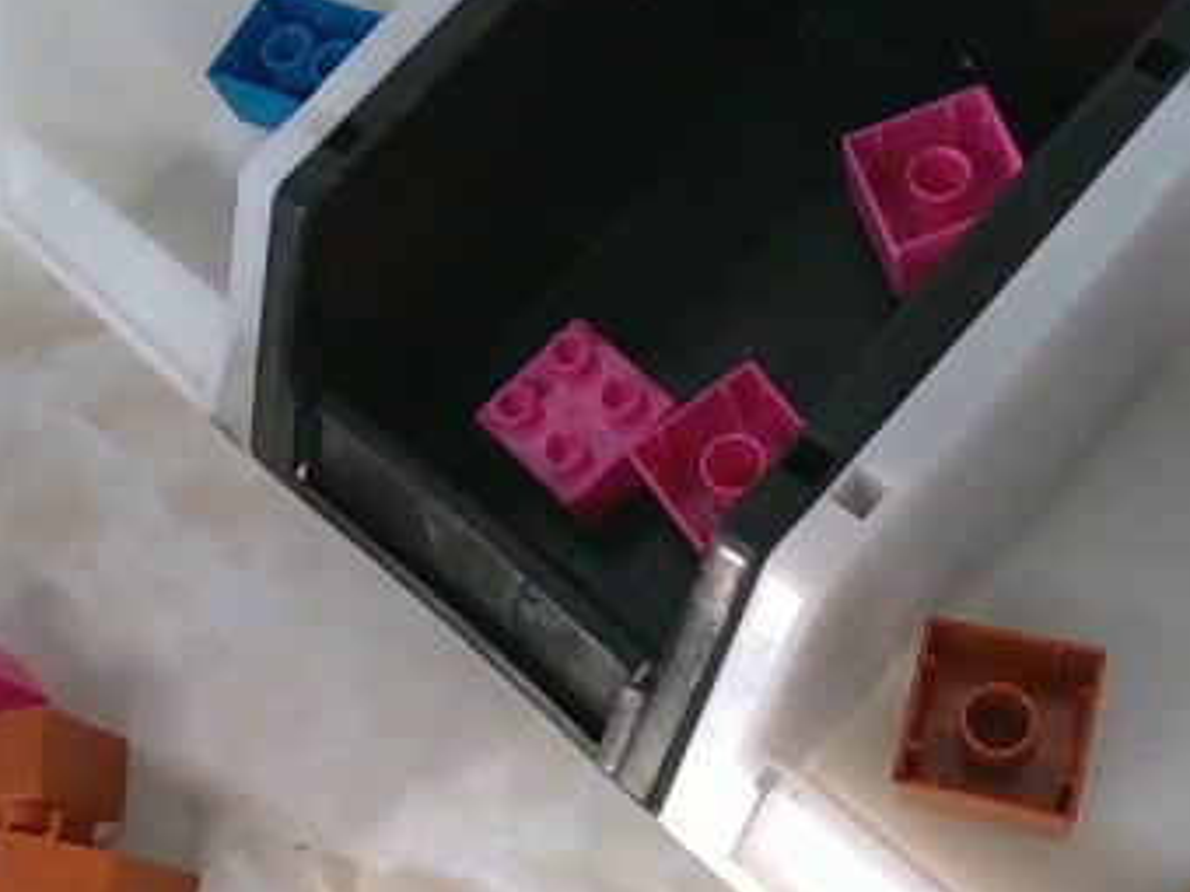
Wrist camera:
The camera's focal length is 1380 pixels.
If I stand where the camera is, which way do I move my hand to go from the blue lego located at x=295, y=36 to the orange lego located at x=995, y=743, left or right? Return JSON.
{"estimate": "right"}
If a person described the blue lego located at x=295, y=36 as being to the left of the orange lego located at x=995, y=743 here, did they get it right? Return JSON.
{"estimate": "yes"}
